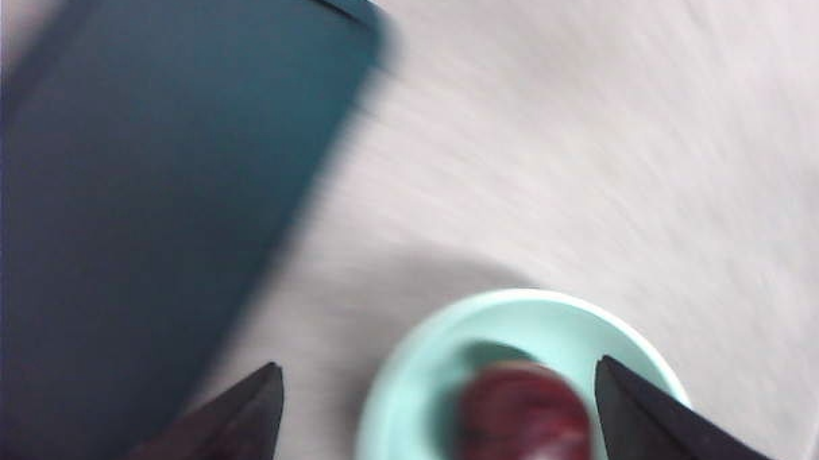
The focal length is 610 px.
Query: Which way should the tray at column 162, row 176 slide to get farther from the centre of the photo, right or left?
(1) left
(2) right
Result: 1
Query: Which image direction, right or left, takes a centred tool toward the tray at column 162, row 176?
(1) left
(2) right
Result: 1
